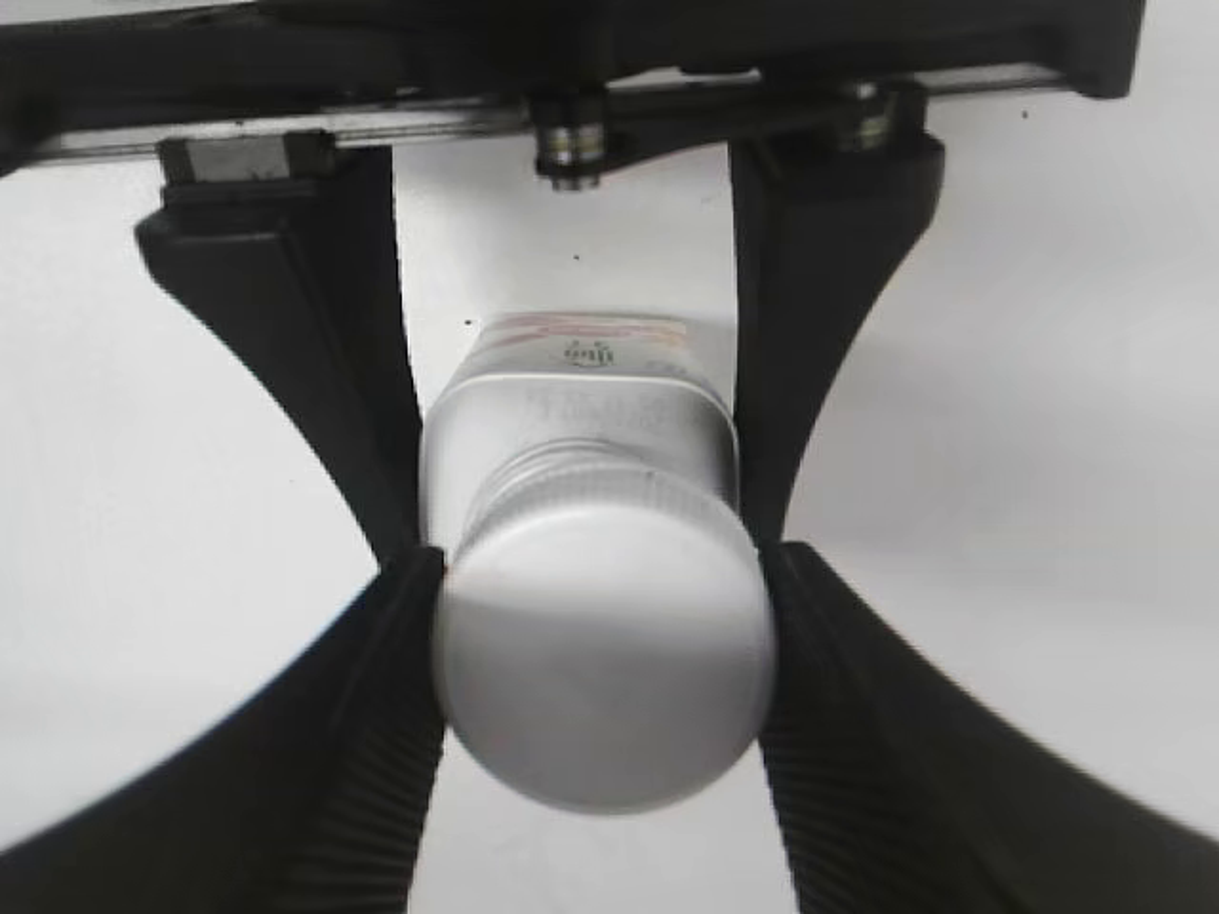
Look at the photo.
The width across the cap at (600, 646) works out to 4 cm.
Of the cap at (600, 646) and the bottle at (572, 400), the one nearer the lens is the cap.
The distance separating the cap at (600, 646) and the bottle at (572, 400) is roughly 7 cm.
